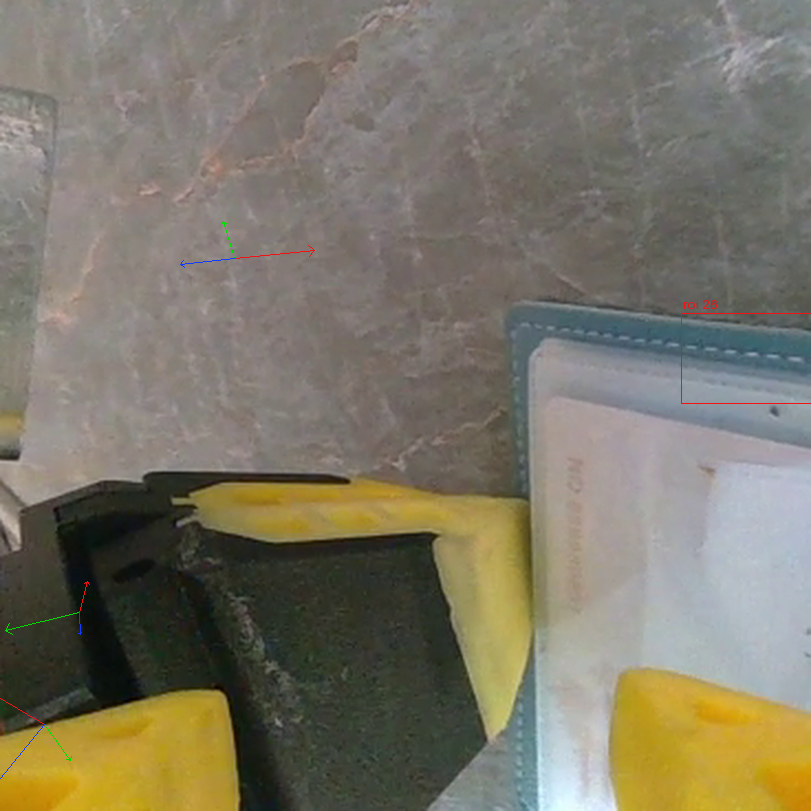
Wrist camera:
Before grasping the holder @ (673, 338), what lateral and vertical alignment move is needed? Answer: Right by 40 millimeters, then up by 22 millimeters
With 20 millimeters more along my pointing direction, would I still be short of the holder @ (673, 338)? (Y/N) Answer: Y
